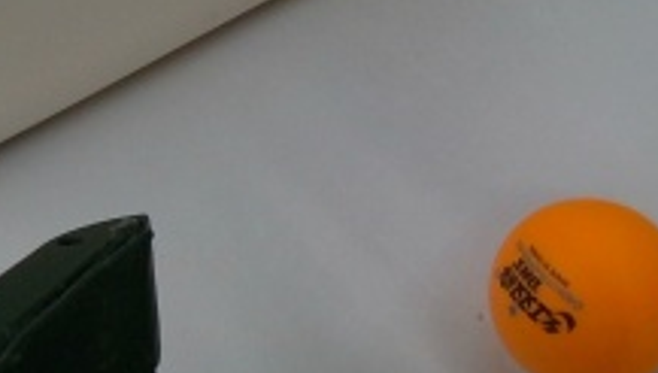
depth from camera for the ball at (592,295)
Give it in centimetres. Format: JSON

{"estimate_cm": 11.6}

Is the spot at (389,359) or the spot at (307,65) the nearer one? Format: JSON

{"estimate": "spot at (389,359)"}

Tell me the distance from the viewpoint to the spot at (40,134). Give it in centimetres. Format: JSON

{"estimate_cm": 21.1}

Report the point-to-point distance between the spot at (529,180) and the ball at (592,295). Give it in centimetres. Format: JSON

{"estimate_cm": 6.4}

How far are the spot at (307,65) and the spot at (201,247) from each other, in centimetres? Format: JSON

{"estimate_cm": 7.1}

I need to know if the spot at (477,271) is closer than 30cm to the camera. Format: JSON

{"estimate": true}

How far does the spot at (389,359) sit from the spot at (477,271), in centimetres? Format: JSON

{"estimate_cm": 3.1}

